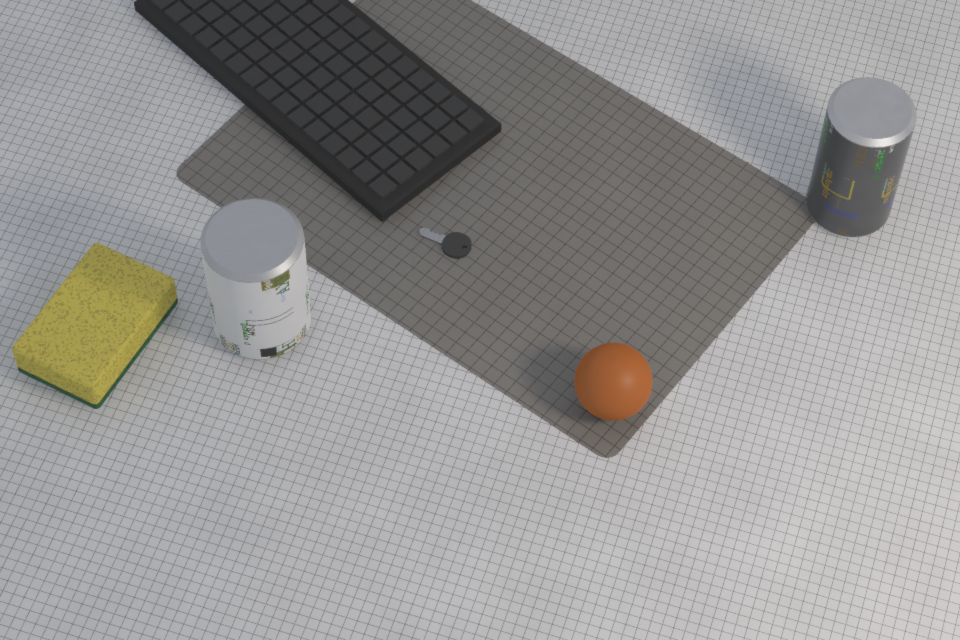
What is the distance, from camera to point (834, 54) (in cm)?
181.9

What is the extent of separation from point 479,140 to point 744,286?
241 mm

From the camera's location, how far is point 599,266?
5.567 feet

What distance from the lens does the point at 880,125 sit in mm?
1621

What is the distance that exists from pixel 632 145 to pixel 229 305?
37.2cm

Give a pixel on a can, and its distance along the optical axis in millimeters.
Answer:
(256,278), 1556 millimeters

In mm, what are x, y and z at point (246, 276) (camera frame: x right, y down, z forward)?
(-165, -31, 1556)

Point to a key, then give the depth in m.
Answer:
(450, 242), 1.704 m

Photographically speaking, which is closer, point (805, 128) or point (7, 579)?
point (7, 579)

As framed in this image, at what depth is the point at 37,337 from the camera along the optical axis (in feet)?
5.31

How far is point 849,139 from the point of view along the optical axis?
1618 mm

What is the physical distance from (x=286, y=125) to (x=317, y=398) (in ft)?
0.81

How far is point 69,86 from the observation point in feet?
5.87

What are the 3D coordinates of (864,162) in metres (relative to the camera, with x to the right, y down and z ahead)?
(0.284, -0.116, 1.631)

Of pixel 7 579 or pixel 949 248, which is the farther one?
pixel 949 248

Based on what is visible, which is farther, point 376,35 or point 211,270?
point 376,35

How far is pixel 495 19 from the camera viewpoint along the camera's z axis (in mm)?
1834

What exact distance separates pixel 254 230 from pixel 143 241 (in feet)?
0.53

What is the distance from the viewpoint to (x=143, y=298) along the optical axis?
64.48 inches
